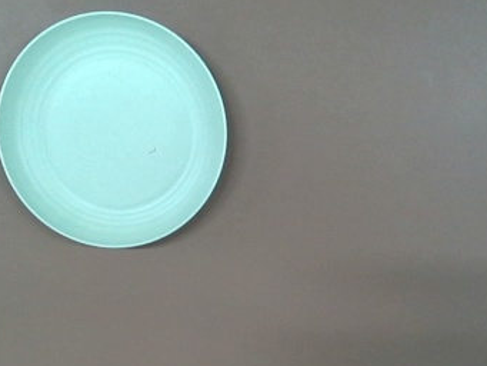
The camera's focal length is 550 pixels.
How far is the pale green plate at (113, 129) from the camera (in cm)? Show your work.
Actual size ≈ 22.9 cm
Edge pixels: (111, 12), (111, 248)
Apparent size = 248 − 12 = 236 px
Depth = focal length × actual size / apparent size = 550 × 22.9 / 236 = 53.4 cm
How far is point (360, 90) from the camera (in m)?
0.547
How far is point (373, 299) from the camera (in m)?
0.589
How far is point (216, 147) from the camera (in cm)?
54.8
